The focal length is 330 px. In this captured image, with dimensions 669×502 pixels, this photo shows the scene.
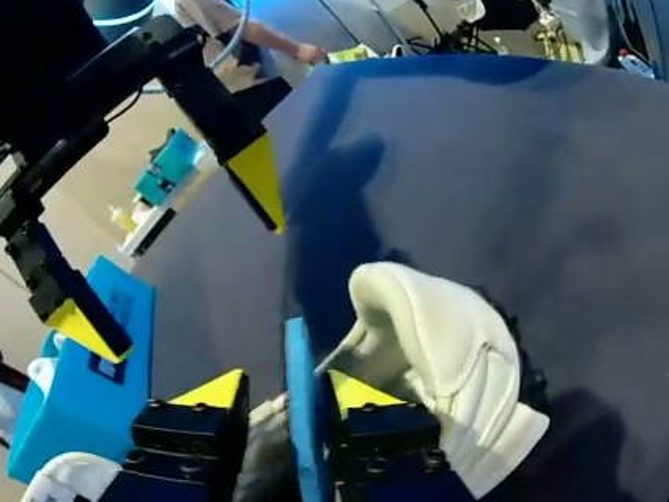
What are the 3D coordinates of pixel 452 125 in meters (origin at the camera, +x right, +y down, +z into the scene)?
(0.128, -0.130, 0.319)

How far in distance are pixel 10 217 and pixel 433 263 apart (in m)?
0.263

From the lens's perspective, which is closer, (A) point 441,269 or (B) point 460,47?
(A) point 441,269

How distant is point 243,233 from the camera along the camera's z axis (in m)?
0.481

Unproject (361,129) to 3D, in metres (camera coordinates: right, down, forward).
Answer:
(0.040, -0.166, 0.439)

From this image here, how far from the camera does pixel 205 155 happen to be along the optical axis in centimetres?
144.8

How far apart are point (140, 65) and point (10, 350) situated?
249.2cm

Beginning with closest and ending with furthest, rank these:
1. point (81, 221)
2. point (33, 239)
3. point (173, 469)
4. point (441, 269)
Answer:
point (173, 469), point (33, 239), point (441, 269), point (81, 221)

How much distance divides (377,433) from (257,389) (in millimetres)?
228

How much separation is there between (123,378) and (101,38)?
419 mm

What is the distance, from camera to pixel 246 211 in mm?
526

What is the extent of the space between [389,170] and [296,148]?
0.825 ft

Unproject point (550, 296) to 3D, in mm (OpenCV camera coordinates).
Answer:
(131, 27, 169)

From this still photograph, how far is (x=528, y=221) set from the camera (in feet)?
0.679

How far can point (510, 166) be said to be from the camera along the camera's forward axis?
0.242 m

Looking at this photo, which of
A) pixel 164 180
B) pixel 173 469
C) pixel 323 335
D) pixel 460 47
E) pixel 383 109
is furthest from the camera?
pixel 460 47

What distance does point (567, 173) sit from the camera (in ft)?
0.658

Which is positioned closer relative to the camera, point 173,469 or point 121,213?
point 173,469

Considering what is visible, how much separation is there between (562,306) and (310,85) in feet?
2.455

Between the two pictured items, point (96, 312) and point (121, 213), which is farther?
point (121, 213)

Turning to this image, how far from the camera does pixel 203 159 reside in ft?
4.774

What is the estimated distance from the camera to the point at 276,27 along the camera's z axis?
1.621 meters

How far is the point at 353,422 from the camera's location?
0.079 meters
